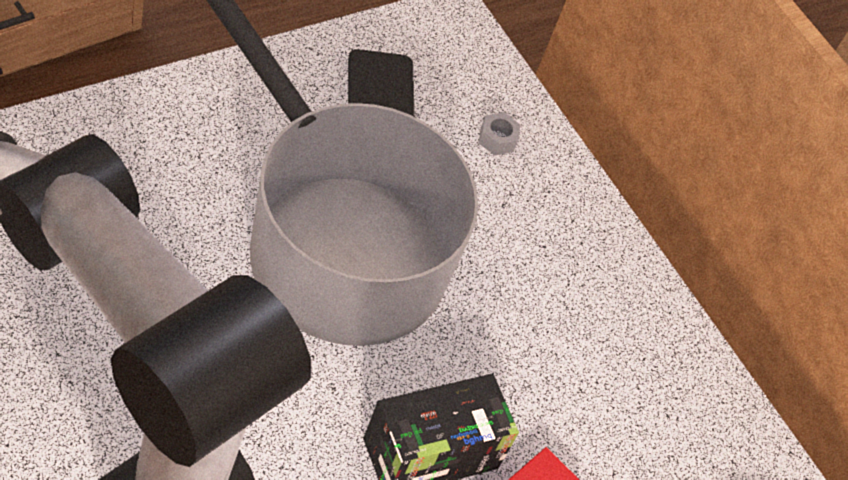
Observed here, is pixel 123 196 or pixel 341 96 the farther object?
pixel 341 96

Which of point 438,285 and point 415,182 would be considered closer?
point 438,285

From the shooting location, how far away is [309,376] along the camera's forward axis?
858mm

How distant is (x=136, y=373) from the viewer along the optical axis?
81.9 cm

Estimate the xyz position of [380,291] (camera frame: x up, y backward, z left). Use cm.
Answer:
(-4.5, -126.6, 3.8)

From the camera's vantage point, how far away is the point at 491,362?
1.366 meters

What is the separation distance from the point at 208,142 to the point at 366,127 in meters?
0.170

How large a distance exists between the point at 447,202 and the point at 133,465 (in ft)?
1.646

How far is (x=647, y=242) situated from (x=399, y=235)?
0.862 ft

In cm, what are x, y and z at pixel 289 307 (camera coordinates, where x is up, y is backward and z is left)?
(-6.2, -132.5, 12.3)

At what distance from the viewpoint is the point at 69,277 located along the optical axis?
1323mm

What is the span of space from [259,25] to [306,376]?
174.9 cm

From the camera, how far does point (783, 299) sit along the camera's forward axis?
1.630 metres

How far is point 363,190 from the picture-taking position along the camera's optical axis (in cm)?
144.5

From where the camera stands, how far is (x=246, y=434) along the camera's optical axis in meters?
1.271

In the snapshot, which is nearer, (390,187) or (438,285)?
(438,285)

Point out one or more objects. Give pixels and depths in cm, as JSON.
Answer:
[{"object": "box", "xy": [441, 432], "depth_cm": 122.8}, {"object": "nut", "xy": [502, 126], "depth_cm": 152.5}]

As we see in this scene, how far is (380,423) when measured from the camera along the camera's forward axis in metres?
1.237
